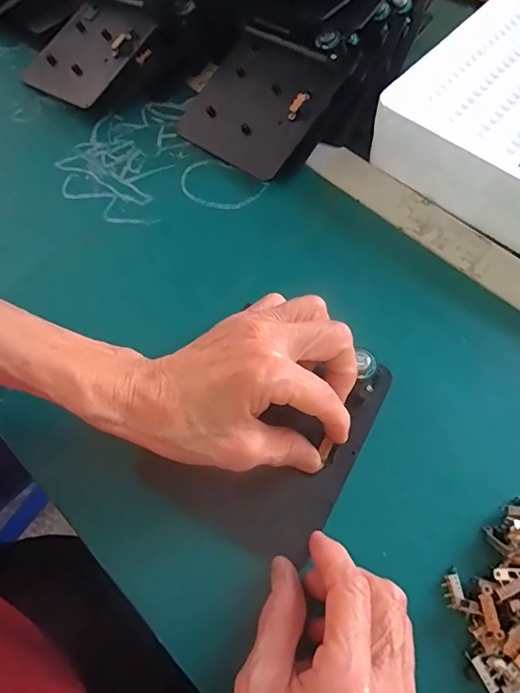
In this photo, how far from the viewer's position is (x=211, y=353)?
0.250 m

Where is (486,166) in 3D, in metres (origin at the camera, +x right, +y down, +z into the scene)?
(0.164, -0.130, 0.336)

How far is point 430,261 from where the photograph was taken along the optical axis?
36.0 cm

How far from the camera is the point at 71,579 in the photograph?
0.464 meters

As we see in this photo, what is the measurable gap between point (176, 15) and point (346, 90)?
168mm

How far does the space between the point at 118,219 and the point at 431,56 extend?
28.3 cm

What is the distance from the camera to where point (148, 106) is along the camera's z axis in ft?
1.448

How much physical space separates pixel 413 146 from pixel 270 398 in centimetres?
24.8

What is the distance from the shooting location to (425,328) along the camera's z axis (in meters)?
0.349

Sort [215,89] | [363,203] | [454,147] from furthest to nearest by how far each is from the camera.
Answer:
[215,89] → [363,203] → [454,147]

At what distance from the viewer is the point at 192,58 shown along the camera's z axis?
0.443m

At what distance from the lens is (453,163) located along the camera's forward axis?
35.3 centimetres

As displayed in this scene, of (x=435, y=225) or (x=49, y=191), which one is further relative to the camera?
(x=49, y=191)

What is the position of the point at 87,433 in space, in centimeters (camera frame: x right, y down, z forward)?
(-10.8, 5.4, 31.8)

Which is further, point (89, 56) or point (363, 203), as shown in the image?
point (89, 56)

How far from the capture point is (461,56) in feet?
1.249

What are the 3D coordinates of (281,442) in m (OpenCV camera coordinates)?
(0.012, 0.051, 0.265)

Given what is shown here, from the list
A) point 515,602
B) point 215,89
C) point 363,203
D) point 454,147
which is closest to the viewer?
point 515,602

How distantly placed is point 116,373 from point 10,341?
0.169ft

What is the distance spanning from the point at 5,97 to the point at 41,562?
0.431 meters

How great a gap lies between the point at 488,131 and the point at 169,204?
0.829 ft

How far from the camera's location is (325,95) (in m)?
0.380
